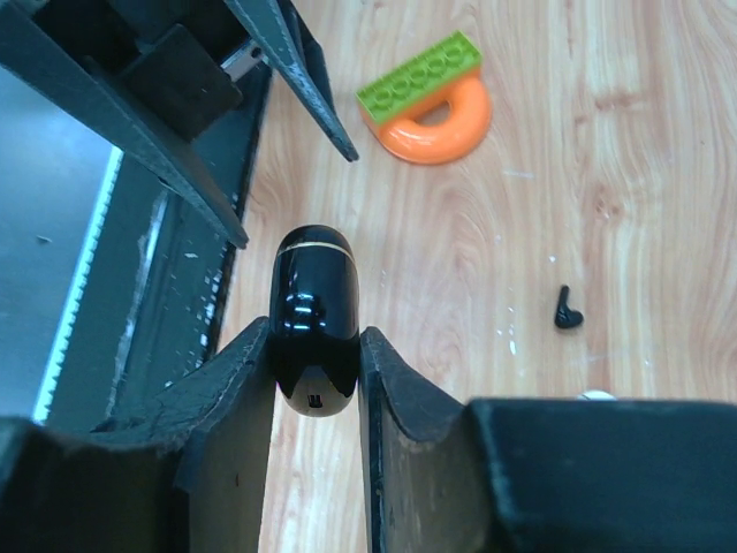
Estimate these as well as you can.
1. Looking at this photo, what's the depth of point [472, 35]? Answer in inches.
17 in
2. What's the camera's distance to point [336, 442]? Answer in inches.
13 in
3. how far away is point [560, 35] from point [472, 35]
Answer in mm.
70 mm
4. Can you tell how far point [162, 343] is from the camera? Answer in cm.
37 cm
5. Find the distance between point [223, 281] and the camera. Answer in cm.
38 cm
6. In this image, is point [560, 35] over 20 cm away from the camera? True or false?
True
